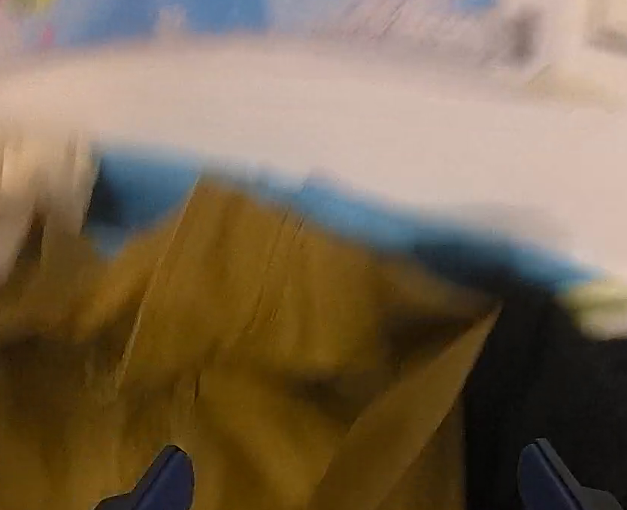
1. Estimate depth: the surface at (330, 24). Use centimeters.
The distance between the lens and the surface at (330, 24) is 23.2 cm.
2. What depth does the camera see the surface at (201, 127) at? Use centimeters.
From the viewpoint of this photo, the surface at (201, 127) is 32.7 cm away.
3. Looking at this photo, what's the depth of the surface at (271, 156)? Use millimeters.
The depth of the surface at (271, 156) is 324 mm.
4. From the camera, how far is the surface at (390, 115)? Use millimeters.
The distance from the camera to the surface at (390, 115) is 274 mm.
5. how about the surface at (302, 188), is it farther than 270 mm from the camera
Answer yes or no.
Yes
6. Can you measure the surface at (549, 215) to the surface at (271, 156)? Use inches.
The Euclidean distance from the surface at (549, 215) to the surface at (271, 156) measures 7.5 in.
